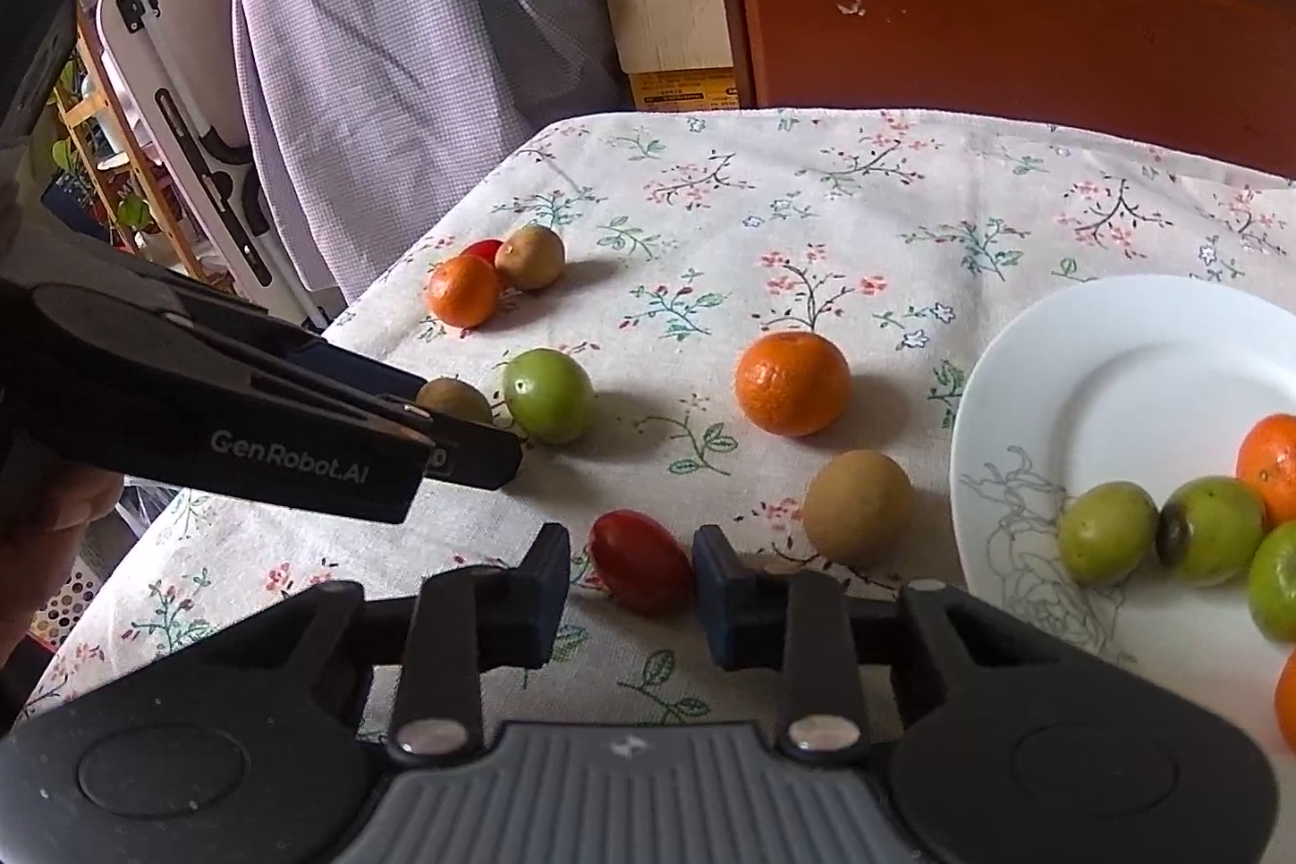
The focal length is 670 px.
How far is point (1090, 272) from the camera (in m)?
0.217
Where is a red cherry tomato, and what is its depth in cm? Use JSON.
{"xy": [641, 559], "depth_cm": 15.7}
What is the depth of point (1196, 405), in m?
0.156
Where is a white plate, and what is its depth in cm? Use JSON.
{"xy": [1120, 374], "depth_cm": 17.2}
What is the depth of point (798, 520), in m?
0.172
